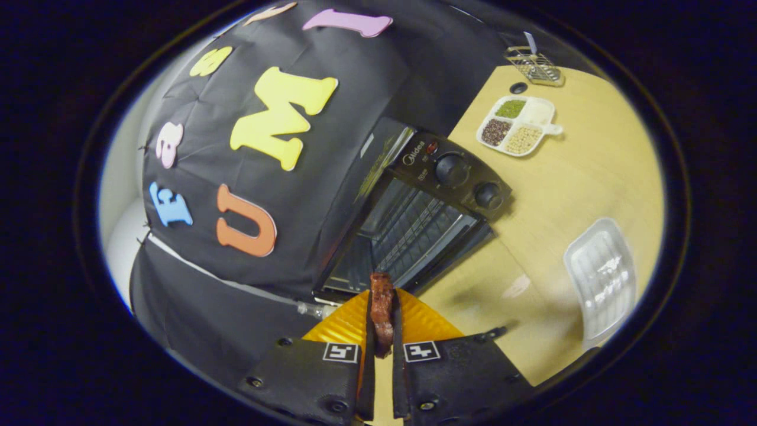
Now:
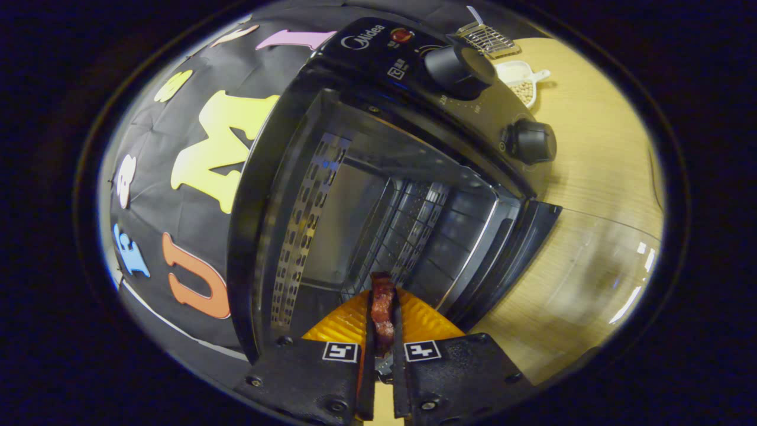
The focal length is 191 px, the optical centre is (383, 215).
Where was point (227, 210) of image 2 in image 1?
[288, 169]
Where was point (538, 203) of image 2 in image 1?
[485, 224]
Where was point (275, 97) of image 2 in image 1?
[331, 80]
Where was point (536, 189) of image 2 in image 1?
[488, 216]
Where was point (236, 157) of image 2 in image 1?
[297, 127]
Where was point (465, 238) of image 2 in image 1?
[445, 227]
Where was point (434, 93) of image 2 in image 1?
[434, 185]
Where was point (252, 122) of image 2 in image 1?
[311, 99]
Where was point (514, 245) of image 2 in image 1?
[465, 239]
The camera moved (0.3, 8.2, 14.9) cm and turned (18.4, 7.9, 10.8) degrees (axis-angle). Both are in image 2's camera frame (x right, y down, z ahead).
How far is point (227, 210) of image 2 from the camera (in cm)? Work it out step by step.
Same point in image 1: (288, 169)
Lens distortion: too large to triangulate
Depth: about 37.2 cm
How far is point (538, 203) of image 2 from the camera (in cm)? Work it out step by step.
Same point in image 1: (485, 224)
Lens distortion: too large to triangulate
Depth: about 11.0 cm
